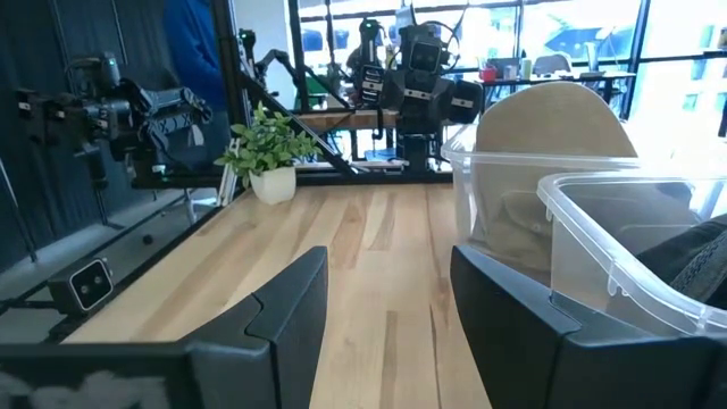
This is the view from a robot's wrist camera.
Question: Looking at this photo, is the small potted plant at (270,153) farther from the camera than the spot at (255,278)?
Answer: Yes.

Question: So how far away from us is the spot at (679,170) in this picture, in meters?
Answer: 0.294 m.

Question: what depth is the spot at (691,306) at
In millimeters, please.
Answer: 136 mm.

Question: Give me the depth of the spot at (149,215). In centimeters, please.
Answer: 326.7 cm.

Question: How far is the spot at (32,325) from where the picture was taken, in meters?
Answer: 1.831 m.

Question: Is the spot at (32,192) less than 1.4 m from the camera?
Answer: No.

